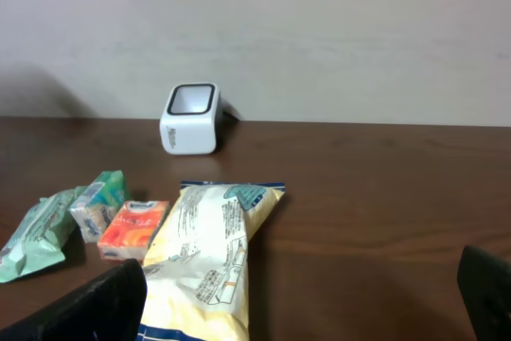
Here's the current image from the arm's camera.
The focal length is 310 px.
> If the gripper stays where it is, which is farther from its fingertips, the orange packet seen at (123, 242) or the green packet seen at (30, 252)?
green packet
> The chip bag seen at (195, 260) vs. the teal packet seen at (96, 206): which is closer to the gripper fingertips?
chip bag
